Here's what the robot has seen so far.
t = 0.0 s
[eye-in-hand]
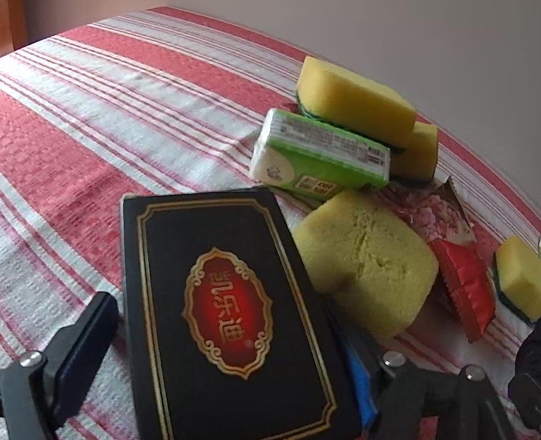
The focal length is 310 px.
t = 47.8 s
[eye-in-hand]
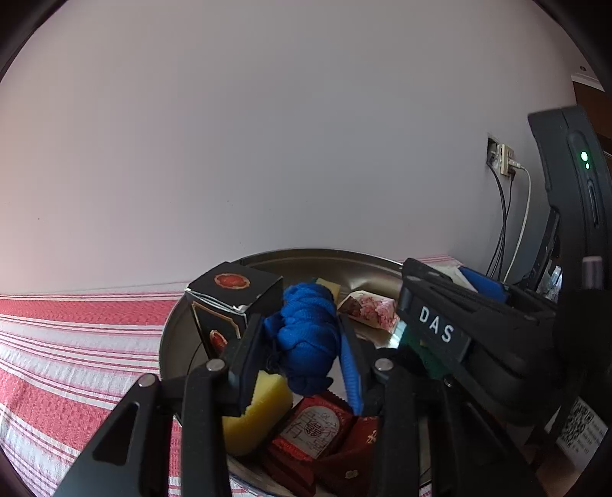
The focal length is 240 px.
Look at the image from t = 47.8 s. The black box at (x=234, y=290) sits 0.156 meters from the camera.
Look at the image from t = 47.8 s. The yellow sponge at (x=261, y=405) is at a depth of 0.120 meters.
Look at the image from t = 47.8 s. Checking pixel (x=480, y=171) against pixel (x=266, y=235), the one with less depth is pixel (x=266, y=235).
